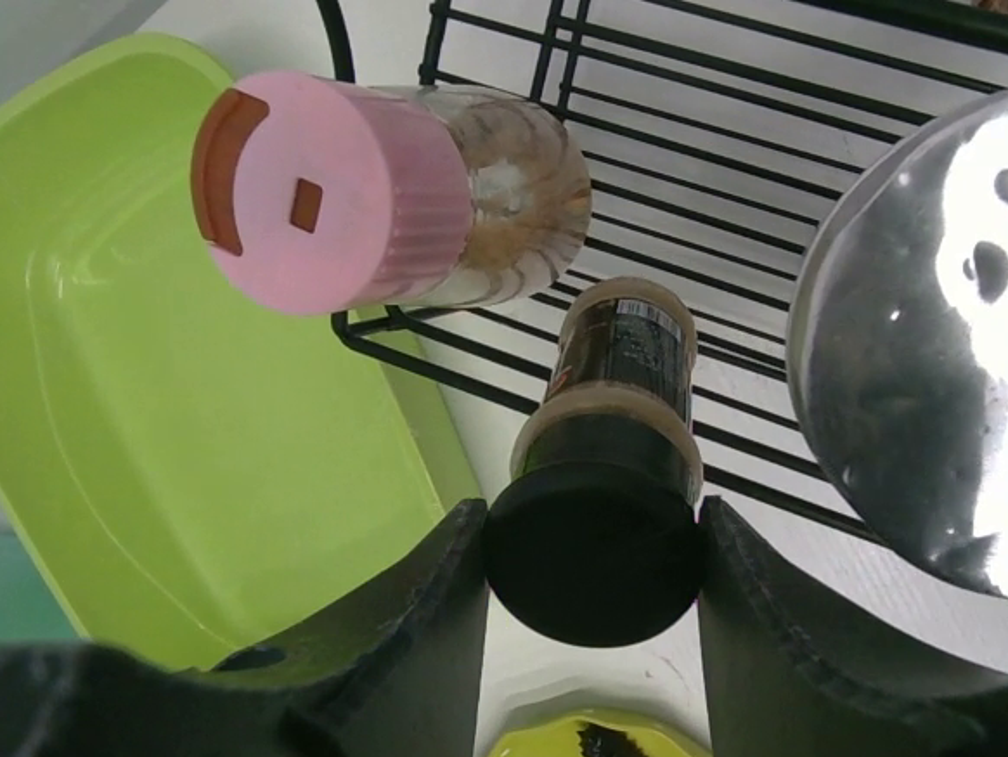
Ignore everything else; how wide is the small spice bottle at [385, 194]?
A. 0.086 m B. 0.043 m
B.
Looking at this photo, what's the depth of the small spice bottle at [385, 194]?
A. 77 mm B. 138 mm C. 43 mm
B.
